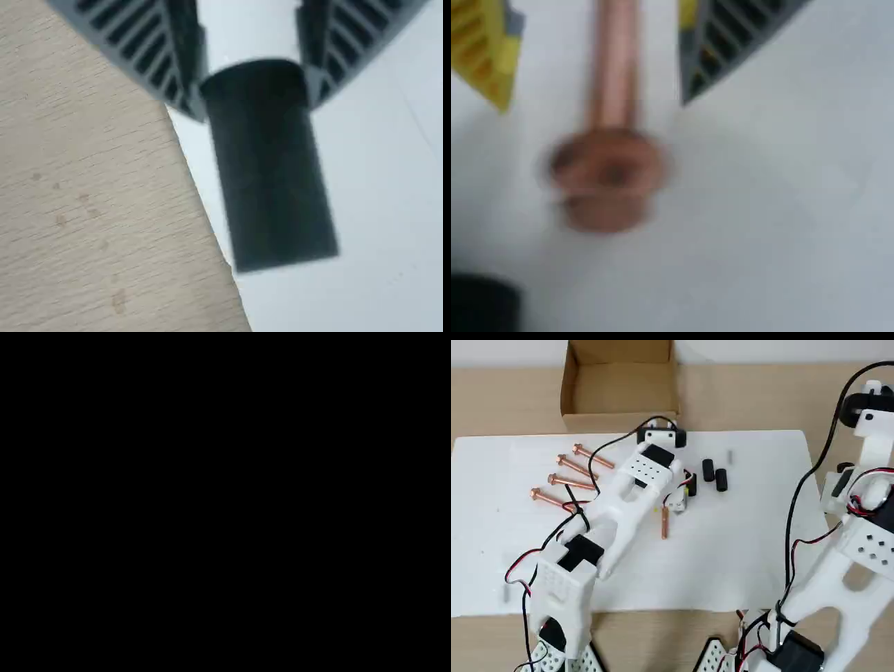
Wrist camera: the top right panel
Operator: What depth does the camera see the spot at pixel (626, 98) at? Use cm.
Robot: 11.2 centimeters
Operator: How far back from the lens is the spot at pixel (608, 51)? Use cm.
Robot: 10.6 centimeters
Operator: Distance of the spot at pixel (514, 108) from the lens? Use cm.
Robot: 11.7 centimeters
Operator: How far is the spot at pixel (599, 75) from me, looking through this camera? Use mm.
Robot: 109 millimeters
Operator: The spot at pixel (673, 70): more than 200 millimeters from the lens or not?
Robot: no
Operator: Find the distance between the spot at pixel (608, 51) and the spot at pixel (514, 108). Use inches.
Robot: 1.6 inches
